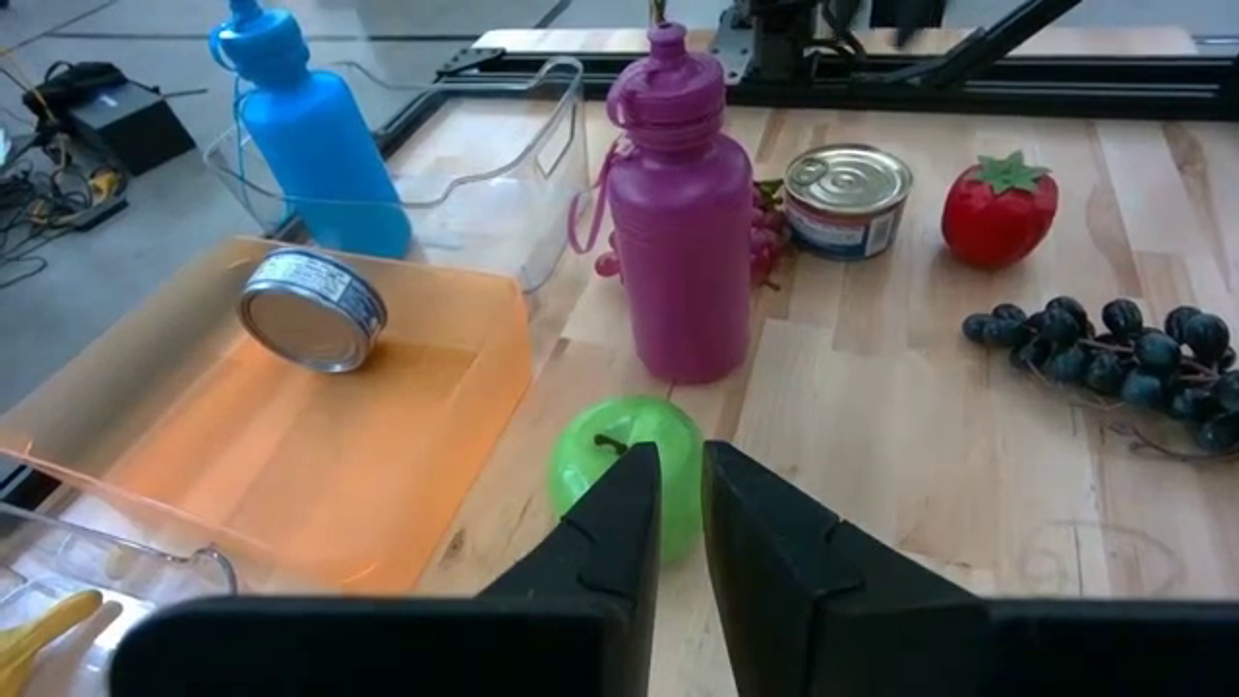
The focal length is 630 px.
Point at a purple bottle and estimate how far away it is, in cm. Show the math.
Position in the image: (678, 173)
Edges: (608, 203), (752, 203)
Size in the image = 752 − 608 = 144 px
Physical size ≈ 7.0 cm
Distance from the camera = focal length × physical size ÷ size in the image = 630 × 7.0 ÷ 144 = 30.6 cm
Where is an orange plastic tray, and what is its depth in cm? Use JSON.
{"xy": [320, 465], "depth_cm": 38.0}
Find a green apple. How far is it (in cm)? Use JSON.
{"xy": [626, 423], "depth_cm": 28.9}
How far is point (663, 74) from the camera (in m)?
0.266
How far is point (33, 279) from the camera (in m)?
2.151
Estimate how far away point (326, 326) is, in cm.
39.0
